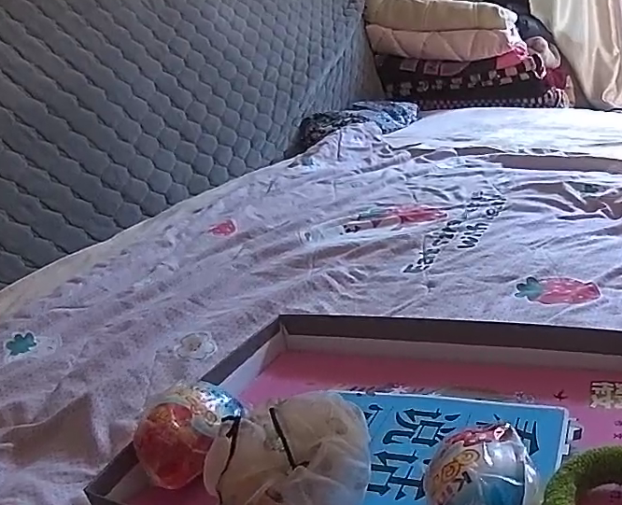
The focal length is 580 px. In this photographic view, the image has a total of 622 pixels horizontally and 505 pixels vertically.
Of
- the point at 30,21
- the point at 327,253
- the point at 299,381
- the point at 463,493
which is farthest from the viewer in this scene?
the point at 30,21

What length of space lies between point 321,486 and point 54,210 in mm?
781

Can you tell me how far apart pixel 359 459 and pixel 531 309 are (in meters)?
0.250

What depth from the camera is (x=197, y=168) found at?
46.35 inches

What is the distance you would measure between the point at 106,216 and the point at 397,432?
78.7 cm

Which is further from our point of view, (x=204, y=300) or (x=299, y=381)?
(x=204, y=300)

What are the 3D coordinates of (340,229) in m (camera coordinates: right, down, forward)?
(0.035, -0.028, 0.695)

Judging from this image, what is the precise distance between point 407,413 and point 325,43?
58.91 inches

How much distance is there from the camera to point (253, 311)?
515mm

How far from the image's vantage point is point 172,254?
73.4 centimetres

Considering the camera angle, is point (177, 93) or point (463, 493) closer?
point (463, 493)

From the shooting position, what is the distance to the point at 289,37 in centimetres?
150.1

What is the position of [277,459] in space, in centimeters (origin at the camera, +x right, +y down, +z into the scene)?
(-1.8, 9.5, 25.7)

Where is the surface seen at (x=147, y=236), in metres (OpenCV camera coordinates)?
(-0.243, -0.032, 0.830)

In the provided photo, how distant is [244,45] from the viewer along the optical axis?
1.343m

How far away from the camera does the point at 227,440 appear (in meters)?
0.271

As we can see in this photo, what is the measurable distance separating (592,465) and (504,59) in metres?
1.835

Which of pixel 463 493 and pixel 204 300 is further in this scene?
pixel 204 300

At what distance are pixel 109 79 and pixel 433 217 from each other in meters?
0.676

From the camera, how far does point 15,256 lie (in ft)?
2.632

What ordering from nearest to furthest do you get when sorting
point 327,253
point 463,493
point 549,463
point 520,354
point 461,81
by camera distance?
point 463,493 < point 549,463 < point 520,354 < point 327,253 < point 461,81

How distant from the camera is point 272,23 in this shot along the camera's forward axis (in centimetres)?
144.9

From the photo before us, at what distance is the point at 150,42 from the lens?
109.1 cm
